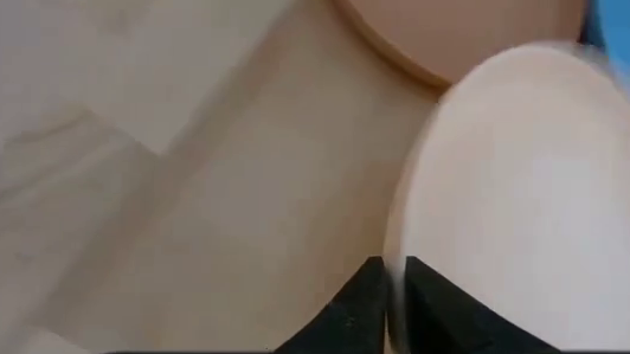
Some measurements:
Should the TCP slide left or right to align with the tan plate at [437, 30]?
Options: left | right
right
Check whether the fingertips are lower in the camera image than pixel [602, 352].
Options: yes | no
no
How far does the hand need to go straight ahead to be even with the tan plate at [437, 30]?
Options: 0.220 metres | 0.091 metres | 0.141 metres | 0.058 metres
0.141 metres
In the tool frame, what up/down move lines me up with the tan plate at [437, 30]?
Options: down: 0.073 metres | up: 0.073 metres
up: 0.073 metres
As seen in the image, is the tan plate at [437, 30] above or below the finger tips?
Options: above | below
above
